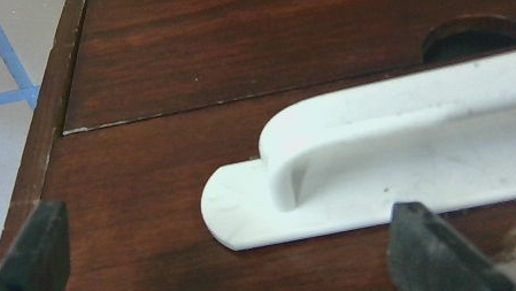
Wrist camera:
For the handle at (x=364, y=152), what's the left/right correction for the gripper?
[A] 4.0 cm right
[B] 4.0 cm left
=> A
